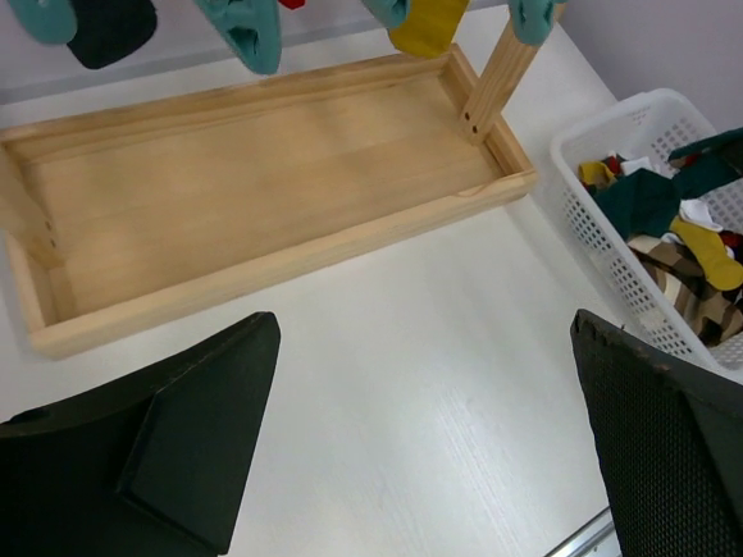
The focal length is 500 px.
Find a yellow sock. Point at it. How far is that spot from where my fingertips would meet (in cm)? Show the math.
Where the fingertips would meet: pixel (419, 323), depth ≈ 14.9 cm
Yellow sock: pixel (724, 272), depth ≈ 62.9 cm
Ahead = object depth − fingertip depth = 62.9 − 14.9 = 48.0 cm
Right of the fingertips ≈ 38.9 cm
Down from the fingertips ≈ -0.3 cm
Total distance = √(ahead² + right² + down²) = √(48.0² + 38.9² + (-0.3)²) = 61.8 cm
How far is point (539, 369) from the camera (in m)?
0.59
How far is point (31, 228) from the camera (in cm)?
43.8
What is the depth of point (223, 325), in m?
0.52
